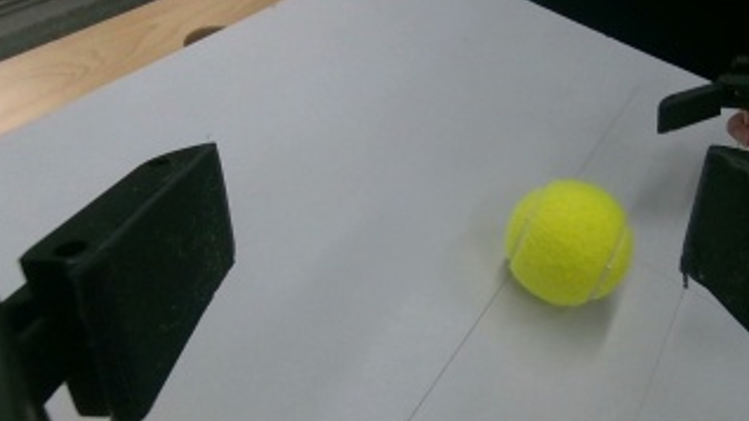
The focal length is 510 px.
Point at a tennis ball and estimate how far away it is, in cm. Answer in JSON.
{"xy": [571, 241], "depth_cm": 24.8}
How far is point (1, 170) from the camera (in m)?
0.286
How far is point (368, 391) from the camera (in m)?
0.242
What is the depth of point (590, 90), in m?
0.441
